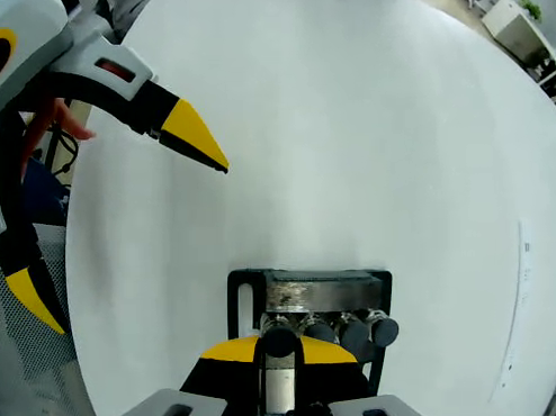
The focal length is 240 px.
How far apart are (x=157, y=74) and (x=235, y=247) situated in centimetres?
20.4

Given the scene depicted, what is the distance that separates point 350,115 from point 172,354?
0.274 metres

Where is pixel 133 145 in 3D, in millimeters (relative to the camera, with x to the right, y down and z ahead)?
(-137, -62, 192)

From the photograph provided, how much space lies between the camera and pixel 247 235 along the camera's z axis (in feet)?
0.609

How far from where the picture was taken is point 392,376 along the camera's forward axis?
0.170 meters

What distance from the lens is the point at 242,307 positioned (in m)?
0.173

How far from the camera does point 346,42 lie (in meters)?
0.230

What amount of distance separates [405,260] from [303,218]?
10.3cm

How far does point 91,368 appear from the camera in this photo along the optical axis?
0.494ft

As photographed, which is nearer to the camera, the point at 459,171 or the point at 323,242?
the point at 323,242

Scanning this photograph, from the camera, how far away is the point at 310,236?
0.619 feet

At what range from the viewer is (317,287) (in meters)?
0.140

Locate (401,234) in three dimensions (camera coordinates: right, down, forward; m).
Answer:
(0.111, 0.022, 0.194)

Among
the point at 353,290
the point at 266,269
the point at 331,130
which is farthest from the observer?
the point at 331,130

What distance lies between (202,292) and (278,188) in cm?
10.5

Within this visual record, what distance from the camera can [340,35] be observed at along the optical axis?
231 mm

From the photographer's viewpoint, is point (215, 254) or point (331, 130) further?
point (331, 130)

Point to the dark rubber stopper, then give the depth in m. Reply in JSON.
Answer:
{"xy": [278, 340], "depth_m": 0.107}
